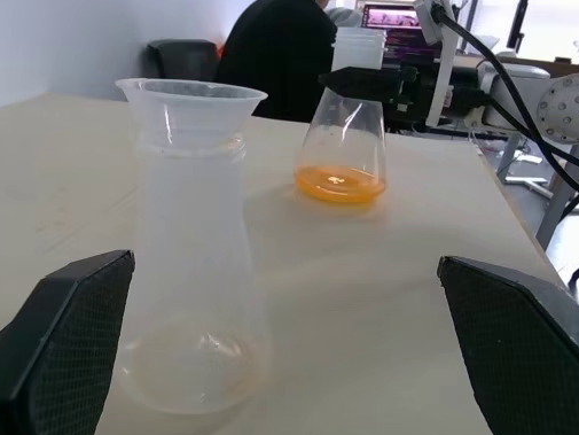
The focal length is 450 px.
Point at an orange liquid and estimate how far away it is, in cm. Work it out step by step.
Pixel: (333, 184)
Opposite edges: (297, 184), (384, 184)
Apparent size = 384 - 297 = 87 px
True size ≈ 8.6 cm
Distance = focal length * true size / apparent size = 450 * 8.6 / 87 = 44.5 cm
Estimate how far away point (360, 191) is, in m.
0.440
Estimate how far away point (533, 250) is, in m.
0.415
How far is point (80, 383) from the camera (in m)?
0.071
